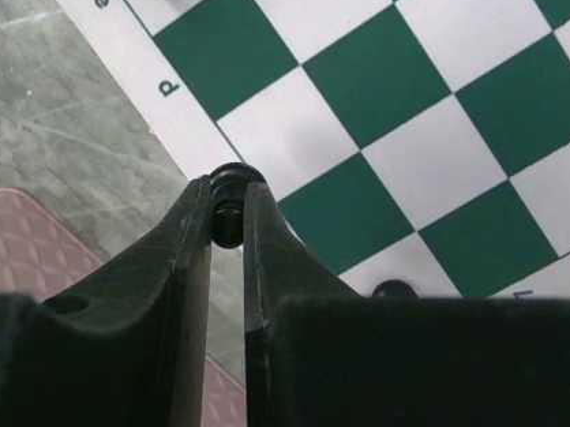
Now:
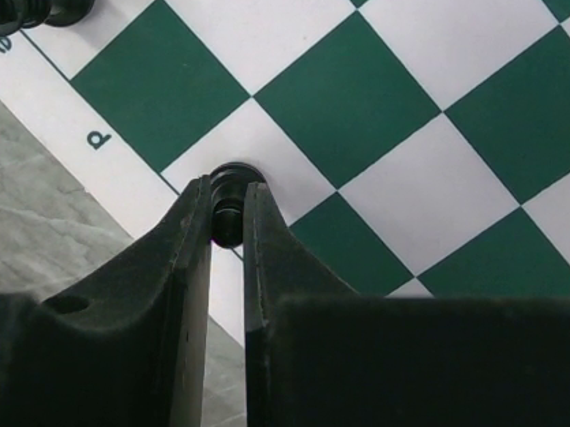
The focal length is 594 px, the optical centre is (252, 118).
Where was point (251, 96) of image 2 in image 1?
[300, 64]
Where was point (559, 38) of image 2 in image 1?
[551, 43]
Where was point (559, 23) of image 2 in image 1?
[552, 31]
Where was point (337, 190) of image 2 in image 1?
[360, 150]
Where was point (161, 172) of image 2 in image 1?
[217, 121]
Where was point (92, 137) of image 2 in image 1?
[163, 85]
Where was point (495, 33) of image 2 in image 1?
[501, 33]
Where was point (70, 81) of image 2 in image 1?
[152, 37]
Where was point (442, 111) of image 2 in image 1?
[452, 92]
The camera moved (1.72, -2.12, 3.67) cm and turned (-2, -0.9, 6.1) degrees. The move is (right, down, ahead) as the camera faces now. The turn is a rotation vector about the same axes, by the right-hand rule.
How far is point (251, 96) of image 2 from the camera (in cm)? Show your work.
In image 1: (300, 64)
Lens distortion: small
Corrected for the turn = (300, 64) rotated by (2, 0.9, -6.1) degrees = (302, 38)
Parallax in y = 38 - 96 = -58 px
Pixels from centre = 38 - 118 = -80 px
Depth = (focal length · move down - pixels from centre · move ahead) / parallax = (594 · (-2.12) - (-80) · 3.67) / (-58) = (-1259.28 - (-293.6)) / (-58) = -965.68 / (-58) = 16.6 cm
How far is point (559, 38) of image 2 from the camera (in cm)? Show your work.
In image 1: (551, 43)
Lens distortion: small
Corrected for the turn = (551, 43) rotated by (2, 0.9, -6.1) degrees = (554, -11)
Parallax in y = -11 - 38 = -49 px
Pixels from centre = -11 - 118 = -129 px
Depth = (focal length · move down - pixels from centre · move ahead) / parallax = (594 · (-2.12) - (-129) · 3.67) / (-49) = (-1259.28 - (-473.43)) / (-49) = -785.85 / (-49) = 16.0 cm
